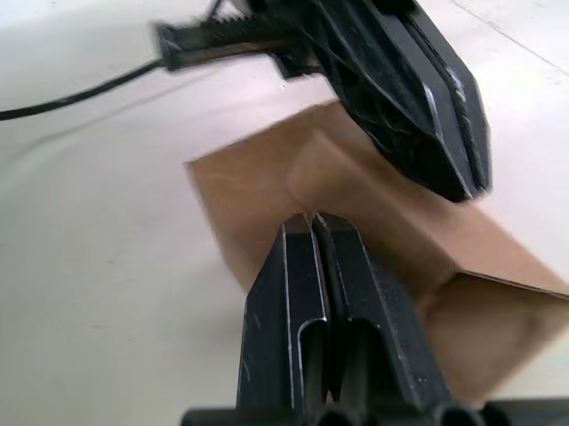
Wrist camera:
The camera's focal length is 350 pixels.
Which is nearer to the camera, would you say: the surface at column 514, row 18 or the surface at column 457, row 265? The surface at column 457, row 265
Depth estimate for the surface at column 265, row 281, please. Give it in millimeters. Around 69mm
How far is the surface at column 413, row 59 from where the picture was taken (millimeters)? Around 85mm
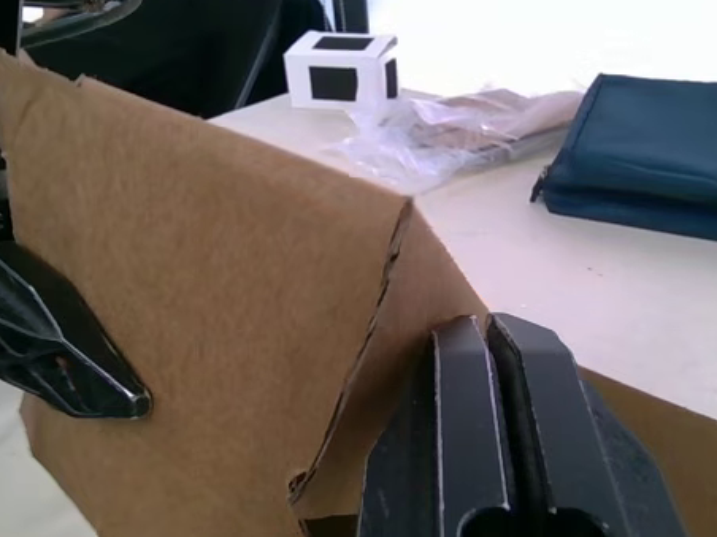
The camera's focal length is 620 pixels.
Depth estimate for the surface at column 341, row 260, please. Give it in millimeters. Around 80mm
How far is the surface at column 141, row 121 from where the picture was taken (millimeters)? Around 100mm
